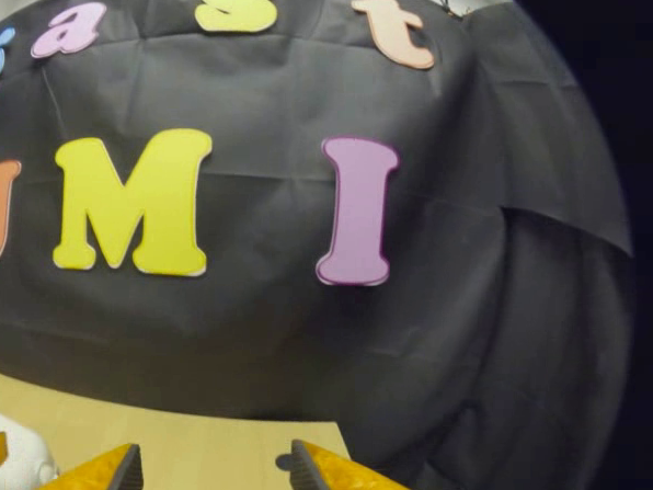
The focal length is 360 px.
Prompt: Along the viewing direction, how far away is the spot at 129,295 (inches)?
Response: 24.2

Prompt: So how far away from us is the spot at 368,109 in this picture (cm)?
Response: 73.5

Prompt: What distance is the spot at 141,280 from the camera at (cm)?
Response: 62.1

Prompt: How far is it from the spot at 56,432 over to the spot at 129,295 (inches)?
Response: 14.7

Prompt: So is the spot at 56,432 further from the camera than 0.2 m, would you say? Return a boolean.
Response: True

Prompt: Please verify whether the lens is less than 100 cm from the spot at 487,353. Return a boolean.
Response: True

